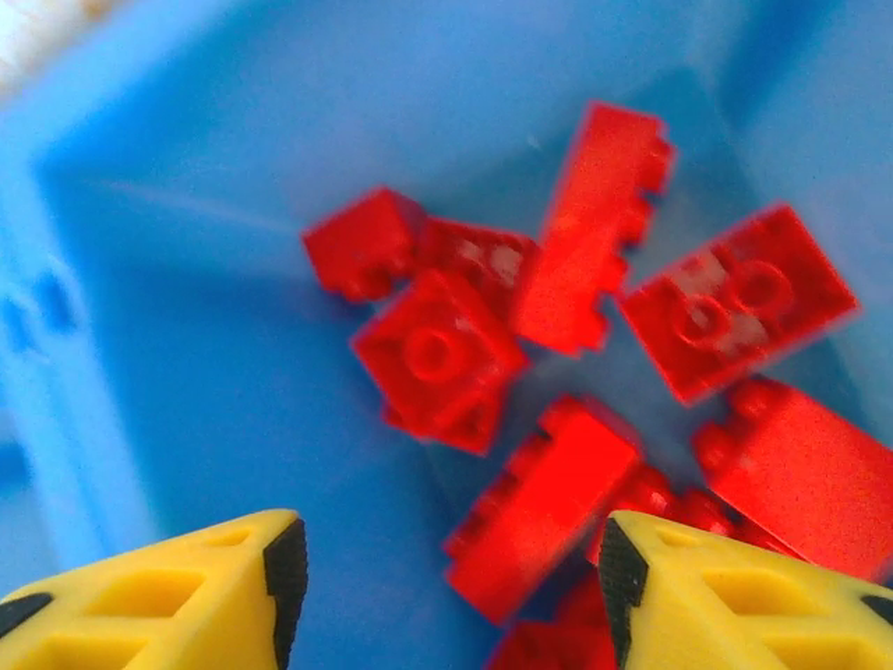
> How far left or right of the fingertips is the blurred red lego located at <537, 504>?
right 1 inch
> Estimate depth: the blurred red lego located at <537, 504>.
~6 inches
